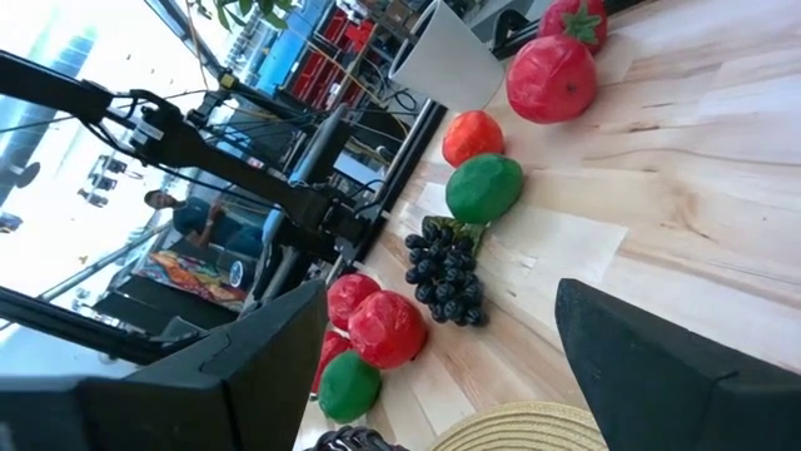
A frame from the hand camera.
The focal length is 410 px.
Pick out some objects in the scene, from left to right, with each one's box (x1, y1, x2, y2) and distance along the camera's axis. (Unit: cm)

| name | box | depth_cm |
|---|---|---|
| green lime | [319, 351, 380, 423] | 44.3 |
| red tomato | [327, 274, 380, 331] | 55.2 |
| red tomato | [349, 291, 427, 370] | 41.5 |
| white plant pot | [389, 0, 504, 111] | 56.8 |
| black grape bunch | [406, 223, 488, 327] | 40.6 |
| red tomato | [442, 110, 504, 168] | 46.5 |
| green lime | [446, 154, 523, 224] | 39.7 |
| red tomato | [506, 35, 597, 124] | 36.0 |

